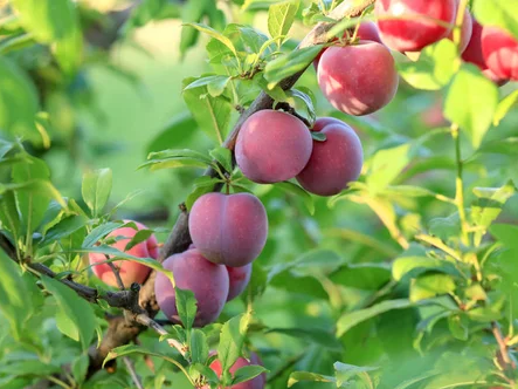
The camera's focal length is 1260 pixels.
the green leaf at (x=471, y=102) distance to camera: 662 mm
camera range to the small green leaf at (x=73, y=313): 725 mm
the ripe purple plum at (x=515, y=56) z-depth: 730 mm
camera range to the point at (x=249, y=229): 834 mm
